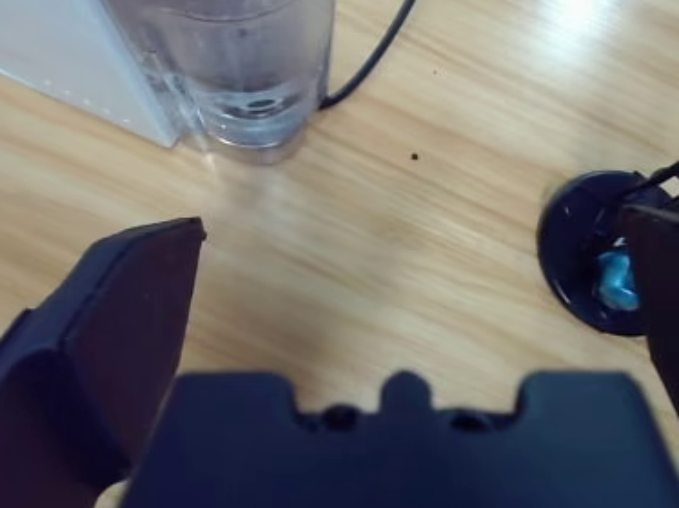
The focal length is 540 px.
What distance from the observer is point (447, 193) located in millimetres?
343

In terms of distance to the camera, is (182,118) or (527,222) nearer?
(182,118)

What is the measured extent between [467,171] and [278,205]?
0.124 m

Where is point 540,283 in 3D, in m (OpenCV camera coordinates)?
(0.128, 0.019, 0.333)

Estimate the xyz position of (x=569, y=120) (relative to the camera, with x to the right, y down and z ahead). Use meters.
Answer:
(0.160, -0.093, 0.360)

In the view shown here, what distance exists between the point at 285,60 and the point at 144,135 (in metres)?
0.132

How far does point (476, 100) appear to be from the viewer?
0.359m

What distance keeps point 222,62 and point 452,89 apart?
0.184 m

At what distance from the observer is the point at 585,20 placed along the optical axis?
37.9 cm

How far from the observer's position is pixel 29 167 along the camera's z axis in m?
0.331

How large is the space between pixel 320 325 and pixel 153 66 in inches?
6.33

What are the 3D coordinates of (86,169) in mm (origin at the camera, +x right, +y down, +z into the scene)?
(-146, -49, 333)

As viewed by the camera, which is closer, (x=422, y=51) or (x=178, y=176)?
(x=178, y=176)

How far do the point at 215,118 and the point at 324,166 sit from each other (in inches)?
3.13

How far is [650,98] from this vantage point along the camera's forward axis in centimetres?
36.7

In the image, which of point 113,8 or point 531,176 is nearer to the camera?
point 113,8

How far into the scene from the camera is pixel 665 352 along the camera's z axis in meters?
0.093

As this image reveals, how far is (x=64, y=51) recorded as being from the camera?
0.259 meters

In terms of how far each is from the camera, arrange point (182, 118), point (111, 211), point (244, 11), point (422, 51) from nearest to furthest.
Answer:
point (244, 11) < point (182, 118) < point (111, 211) < point (422, 51)

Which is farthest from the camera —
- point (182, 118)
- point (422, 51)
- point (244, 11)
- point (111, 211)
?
point (422, 51)

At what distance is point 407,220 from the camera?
1.108 feet

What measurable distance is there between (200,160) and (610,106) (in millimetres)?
282

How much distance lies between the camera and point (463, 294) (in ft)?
1.079
